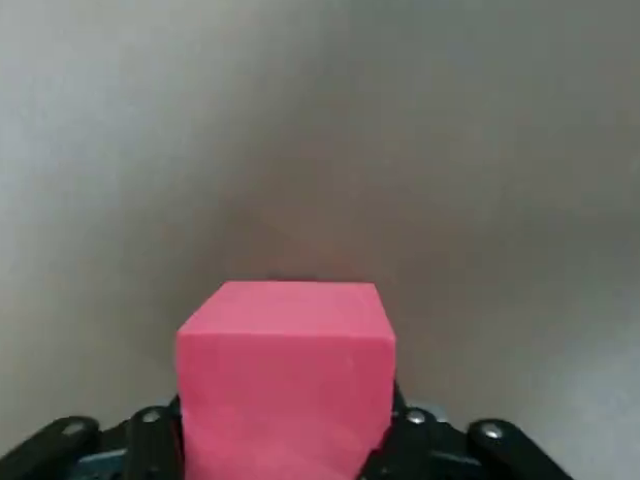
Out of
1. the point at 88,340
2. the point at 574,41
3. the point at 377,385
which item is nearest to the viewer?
the point at 377,385

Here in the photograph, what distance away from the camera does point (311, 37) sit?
151mm

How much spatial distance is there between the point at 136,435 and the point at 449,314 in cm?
11.8

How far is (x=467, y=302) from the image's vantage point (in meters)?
0.159

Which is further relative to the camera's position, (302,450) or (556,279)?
(556,279)

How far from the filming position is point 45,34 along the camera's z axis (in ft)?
0.527

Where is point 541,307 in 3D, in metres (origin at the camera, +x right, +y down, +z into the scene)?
(0.087, 0.026, 0.157)

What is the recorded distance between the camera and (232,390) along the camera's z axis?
0.103m

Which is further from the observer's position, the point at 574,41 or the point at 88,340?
the point at 88,340

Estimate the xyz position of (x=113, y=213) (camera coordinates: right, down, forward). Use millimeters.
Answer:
(-87, -11, 168)

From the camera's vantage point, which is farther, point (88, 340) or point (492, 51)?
point (88, 340)

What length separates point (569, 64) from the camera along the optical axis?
0.144m

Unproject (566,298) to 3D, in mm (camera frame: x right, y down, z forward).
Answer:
(96, 23, 155)

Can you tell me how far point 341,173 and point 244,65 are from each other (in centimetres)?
5.6

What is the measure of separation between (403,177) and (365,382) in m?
0.083

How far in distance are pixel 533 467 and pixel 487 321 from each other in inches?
3.11

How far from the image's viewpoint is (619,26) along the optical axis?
14.1cm

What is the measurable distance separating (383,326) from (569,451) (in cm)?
12.0

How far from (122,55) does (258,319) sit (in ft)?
0.404

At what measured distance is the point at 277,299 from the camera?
13.4 cm

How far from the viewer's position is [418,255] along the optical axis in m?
0.158

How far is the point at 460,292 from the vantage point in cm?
15.9

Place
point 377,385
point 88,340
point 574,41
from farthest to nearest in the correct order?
point 88,340, point 574,41, point 377,385
